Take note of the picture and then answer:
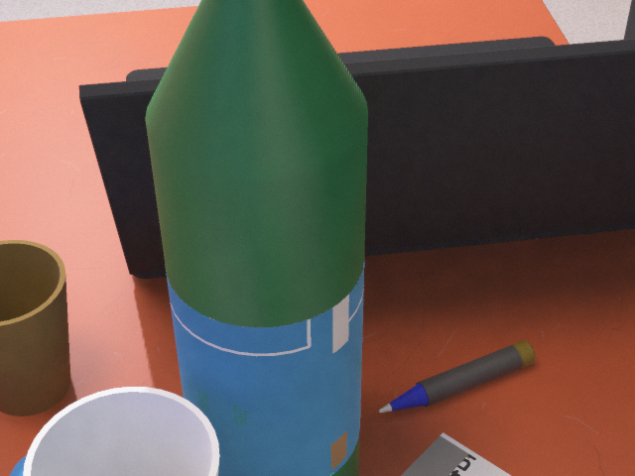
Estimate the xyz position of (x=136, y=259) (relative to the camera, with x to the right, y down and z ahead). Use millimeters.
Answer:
(-112, 13, 668)

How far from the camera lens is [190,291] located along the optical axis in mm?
448

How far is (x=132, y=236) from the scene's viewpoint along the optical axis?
2.087 feet

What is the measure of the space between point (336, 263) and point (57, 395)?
0.245 meters

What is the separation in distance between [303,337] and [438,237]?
26.2 centimetres

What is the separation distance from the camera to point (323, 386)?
483mm

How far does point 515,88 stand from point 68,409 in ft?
0.859

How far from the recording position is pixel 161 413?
19.05 inches

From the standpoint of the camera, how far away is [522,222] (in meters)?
0.696

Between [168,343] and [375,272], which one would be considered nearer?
[168,343]

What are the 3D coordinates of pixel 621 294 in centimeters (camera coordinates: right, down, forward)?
(19.2, 3.5, 68.2)

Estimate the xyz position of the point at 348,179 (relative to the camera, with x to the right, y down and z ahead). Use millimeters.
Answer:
(12, -22, 420)

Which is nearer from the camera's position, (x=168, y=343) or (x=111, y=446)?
(x=111, y=446)

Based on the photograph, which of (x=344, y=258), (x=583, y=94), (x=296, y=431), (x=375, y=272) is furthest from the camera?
(x=375, y=272)

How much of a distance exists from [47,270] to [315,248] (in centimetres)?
23.0

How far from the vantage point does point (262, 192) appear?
1.313 ft

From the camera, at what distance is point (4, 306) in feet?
2.032

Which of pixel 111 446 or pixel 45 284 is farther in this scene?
pixel 45 284

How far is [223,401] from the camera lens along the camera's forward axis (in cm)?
48.3

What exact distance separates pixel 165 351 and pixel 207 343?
192mm

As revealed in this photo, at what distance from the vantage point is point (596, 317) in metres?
0.666

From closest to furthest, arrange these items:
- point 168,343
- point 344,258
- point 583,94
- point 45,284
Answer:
point 344,258, point 583,94, point 45,284, point 168,343

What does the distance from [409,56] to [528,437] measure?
382 millimetres
